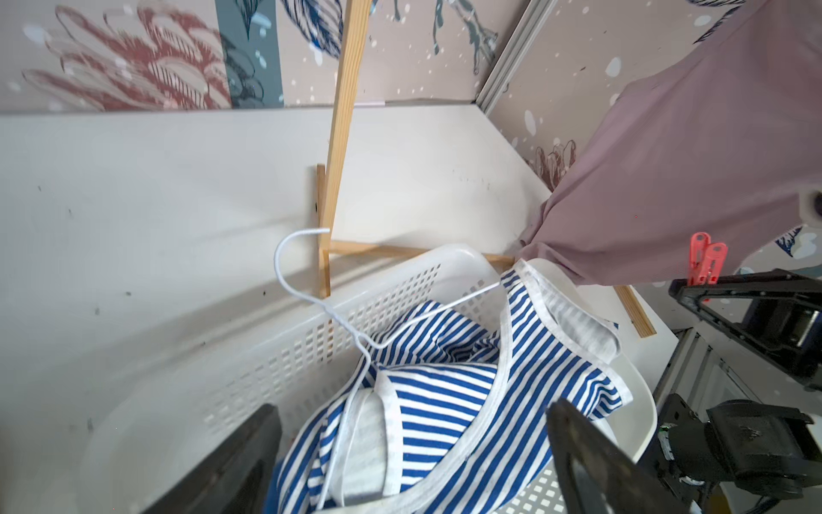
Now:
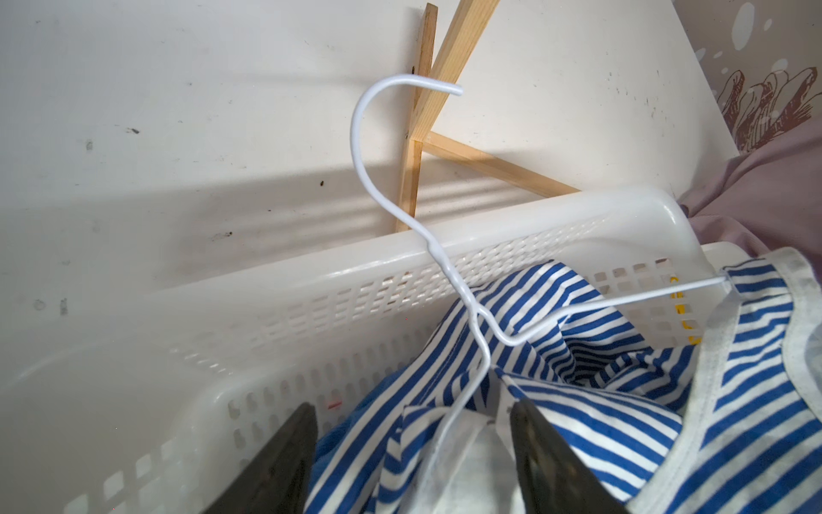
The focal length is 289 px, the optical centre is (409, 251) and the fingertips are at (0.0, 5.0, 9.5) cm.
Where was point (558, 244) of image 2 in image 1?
[421, 289]
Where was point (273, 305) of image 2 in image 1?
[234, 373]
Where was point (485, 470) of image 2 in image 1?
[375, 414]
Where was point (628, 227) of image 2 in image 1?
[457, 267]
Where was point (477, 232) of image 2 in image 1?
[357, 294]
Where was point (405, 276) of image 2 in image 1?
[319, 330]
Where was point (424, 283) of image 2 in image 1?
[336, 334]
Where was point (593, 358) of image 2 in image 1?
[464, 354]
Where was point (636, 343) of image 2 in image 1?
[483, 335]
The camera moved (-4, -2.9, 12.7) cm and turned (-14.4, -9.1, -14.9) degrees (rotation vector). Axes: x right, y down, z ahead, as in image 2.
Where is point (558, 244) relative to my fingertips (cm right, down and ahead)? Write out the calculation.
Same point in image 1: (421, 289)
Lens distortion: small
Without the rotation = (421, 289) rotated by (14.4, 9.1, 14.9) degrees = (466, 225)
Shift in x = 466 - 558 = -92 px
Pixels from centre = 466 - 409 = 57 px
Depth = (focal length × move right - pixels from centre × move ahead) / shift = (289 × (-4) - 57 × 12.7) / (-92) = (-1156 - 723.9) / (-92) = -1879.9 / (-92) = 20.4 cm
Right of the camera = (x - centre x) × depth / focal length = (558 - 409) × 20.4 / 289 = 10.5 cm
Down from the camera = (y - centre y) × depth / focal length = (244 - 251) × 20.4 / 289 = -0.5 cm
From the fingertips = (right, down, depth) - fingertips = (10.5, -0.5, 20.4) - (0.0, 5.0, 9.5) = (10.5, -5.5, 10.9) cm
Would closing now pinch that exact spot? no
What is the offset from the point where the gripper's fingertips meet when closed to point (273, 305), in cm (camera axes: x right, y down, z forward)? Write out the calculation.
Same point in image 1: (234, 373)
Lens distortion: small, but non-square pixels can throw off triangulation
Estimated depth ≈ 10.9 cm
Right of the camera = (x - centre x) × depth / focal length = (273 - 409) × 10.9 / 289 = -5.1 cm
Down from the camera = (y - centre y) × depth / focal length = (305 - 251) × 10.9 / 289 = 2.0 cm
From the fingertips = (right, down, depth) - fingertips = (-5.1, 2.0, 10.9) - (0.0, 5.0, 9.5) = (-5.1, -3.0, 1.4) cm
Would closing now pinch that exact spot? no
